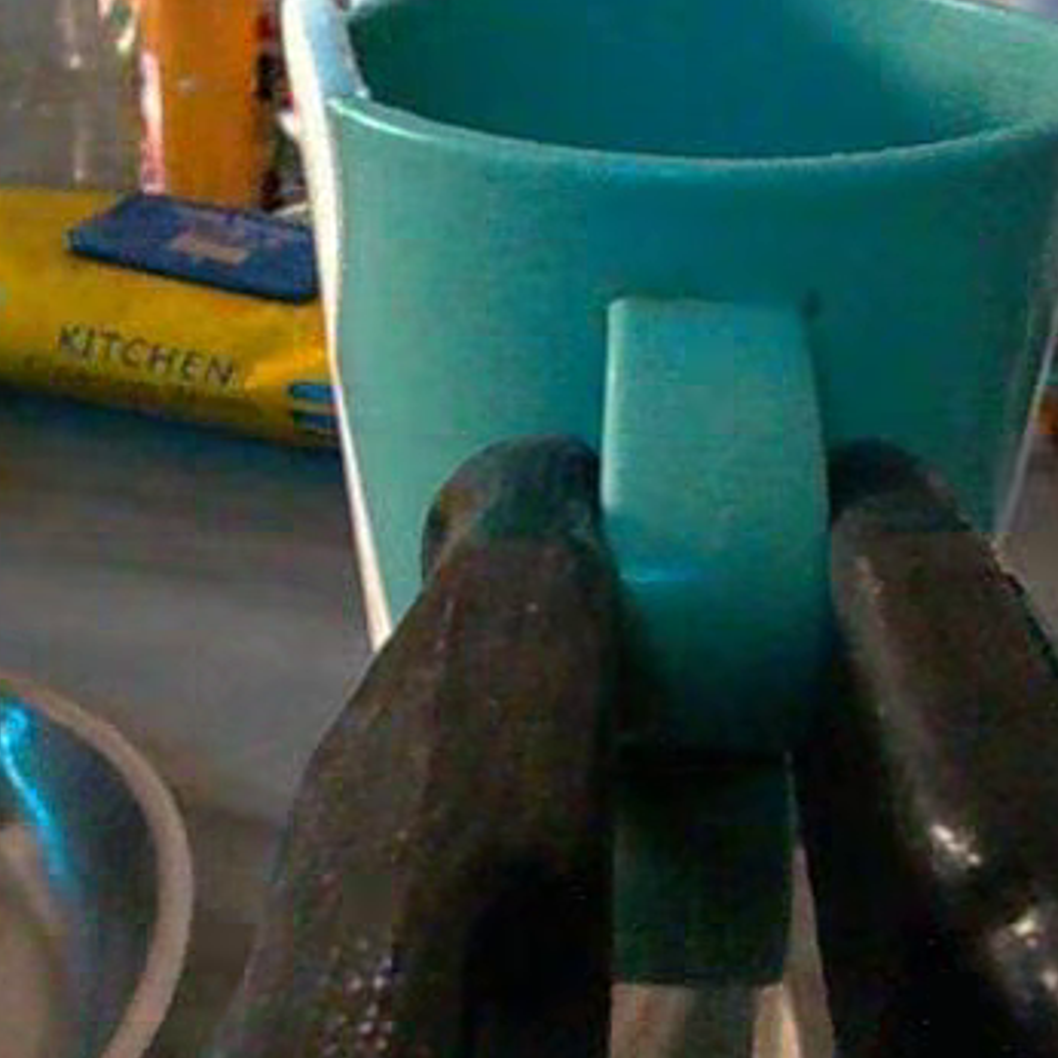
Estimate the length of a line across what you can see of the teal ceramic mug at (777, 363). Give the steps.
Real size ≈ 6.9 cm
Edges: (332, 310), (1030, 394)
Apparent size = √((1030 - 332)² + (394 - 310)²) = 703 px
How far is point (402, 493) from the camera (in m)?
0.124
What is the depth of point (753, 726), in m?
0.078
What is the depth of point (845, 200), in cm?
9.2
